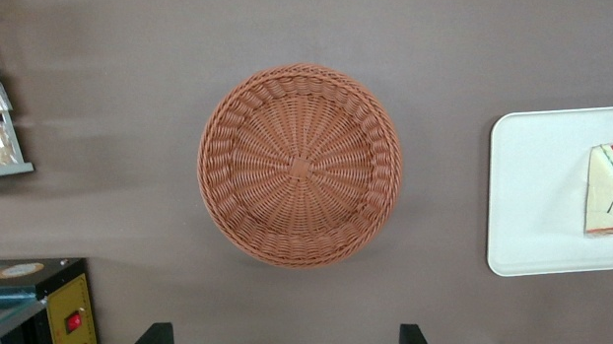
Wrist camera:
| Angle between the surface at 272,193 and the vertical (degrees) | 88 |
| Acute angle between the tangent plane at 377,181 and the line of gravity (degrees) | 37 |
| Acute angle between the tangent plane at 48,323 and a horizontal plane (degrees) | 88 |
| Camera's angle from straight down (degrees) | 7 |
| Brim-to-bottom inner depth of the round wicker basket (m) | 0.05 |
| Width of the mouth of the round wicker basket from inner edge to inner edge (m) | 0.27 |
